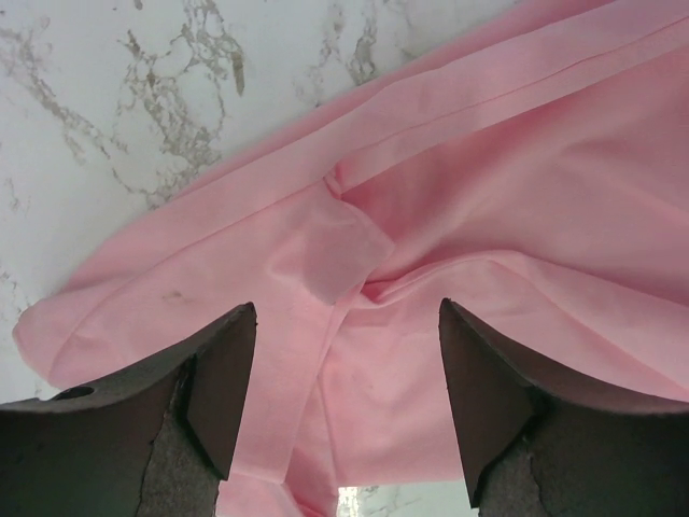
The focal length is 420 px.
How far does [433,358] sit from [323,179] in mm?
109

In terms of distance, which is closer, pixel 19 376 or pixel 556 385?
pixel 556 385

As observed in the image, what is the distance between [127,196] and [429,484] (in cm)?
23.6

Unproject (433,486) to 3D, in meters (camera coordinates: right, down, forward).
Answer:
(0.048, 0.130, 0.241)

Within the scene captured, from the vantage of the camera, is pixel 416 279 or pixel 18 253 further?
pixel 18 253

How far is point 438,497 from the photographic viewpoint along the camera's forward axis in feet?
0.794

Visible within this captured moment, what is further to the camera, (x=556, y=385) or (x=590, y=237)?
(x=590, y=237)

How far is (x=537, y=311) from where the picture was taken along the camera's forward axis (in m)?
0.208

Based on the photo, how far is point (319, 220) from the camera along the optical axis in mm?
203

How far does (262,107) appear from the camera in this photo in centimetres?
20.9

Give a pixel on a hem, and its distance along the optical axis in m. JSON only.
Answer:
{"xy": [474, 106], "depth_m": 0.186}

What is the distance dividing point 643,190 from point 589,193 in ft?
0.073

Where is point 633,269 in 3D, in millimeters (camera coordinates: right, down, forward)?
(131, 4, 194)

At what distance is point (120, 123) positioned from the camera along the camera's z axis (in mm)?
224

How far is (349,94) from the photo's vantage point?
7.83 inches

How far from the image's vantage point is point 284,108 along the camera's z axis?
0.679 ft

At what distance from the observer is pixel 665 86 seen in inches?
6.94
